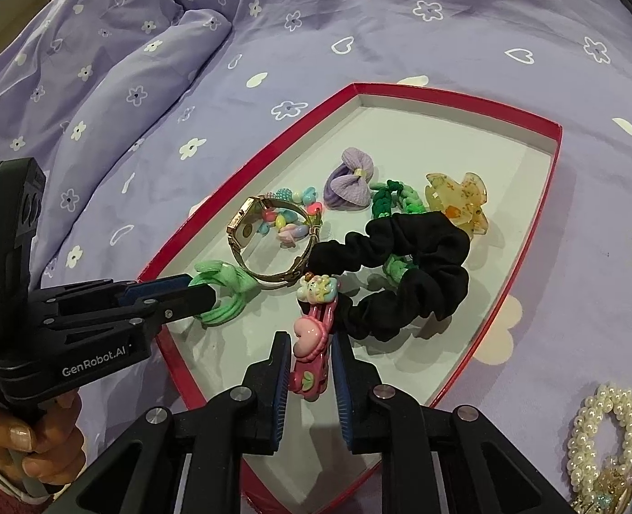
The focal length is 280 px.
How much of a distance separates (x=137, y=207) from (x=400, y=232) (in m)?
0.337

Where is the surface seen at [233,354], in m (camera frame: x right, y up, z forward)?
(-0.050, -0.059, 0.158)

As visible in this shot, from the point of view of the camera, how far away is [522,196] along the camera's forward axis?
143 millimetres

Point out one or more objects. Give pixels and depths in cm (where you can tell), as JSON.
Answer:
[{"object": "pink hair clip", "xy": [313, 351], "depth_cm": 12.1}, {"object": "purple bedspread", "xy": [438, 25]}, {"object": "pearl bracelets", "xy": [605, 451]}]

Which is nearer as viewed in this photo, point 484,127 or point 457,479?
point 457,479

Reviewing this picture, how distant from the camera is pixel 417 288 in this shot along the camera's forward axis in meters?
0.109

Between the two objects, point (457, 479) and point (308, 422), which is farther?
point (308, 422)

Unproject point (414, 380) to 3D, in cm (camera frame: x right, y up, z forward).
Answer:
(4.6, -5.6, 11.3)

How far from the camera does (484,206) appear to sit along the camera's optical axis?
0.496ft

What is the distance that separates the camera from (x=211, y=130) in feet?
1.101

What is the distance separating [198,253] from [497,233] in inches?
8.76

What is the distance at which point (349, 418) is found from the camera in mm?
71

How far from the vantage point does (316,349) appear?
0.397 feet

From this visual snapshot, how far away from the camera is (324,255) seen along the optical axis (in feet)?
0.446

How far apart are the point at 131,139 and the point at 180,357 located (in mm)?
510

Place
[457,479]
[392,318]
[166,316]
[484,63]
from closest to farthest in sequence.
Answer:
[457,479] → [392,318] → [166,316] → [484,63]

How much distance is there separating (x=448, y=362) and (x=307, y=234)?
121mm

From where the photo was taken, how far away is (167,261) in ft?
0.693
